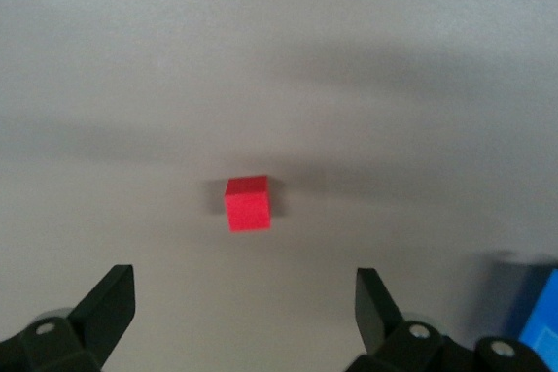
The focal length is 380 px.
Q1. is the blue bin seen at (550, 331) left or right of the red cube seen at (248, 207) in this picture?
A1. right

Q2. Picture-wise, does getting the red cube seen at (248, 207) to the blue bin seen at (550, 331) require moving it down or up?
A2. down

